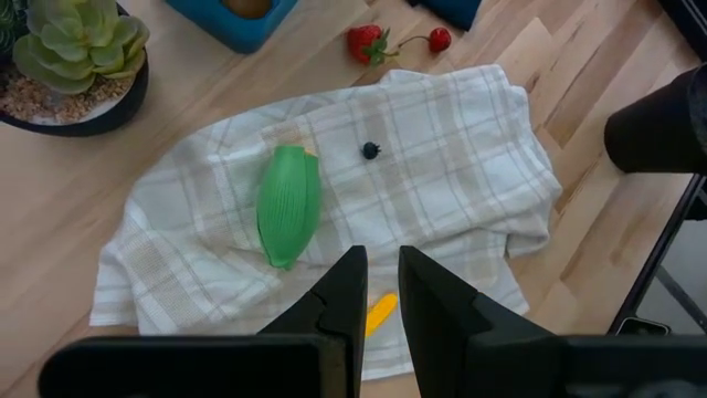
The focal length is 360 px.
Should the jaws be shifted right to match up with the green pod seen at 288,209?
no
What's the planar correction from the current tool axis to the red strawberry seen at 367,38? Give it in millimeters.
It's 1 millimeter left and 85 millimeters up.
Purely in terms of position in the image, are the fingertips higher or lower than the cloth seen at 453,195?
In the image, the fingertips appear lower than the cloth seen at 453,195.
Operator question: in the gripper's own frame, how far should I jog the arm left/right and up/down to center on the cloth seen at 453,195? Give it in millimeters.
Go 84 millimeters right and 57 millimeters down.
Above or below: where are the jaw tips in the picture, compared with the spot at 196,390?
The jaw tips appear above the spot at 196,390 in the picture.
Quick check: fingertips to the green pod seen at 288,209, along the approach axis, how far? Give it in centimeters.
About 14 centimeters.
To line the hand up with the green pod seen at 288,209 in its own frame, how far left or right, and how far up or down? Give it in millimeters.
Move 57 millimeters left and 35 millimeters down.
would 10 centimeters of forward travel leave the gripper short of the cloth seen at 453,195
yes
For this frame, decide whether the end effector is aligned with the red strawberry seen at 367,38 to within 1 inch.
no
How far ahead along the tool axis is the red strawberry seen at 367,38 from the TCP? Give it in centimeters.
About 26 centimeters, forward only.
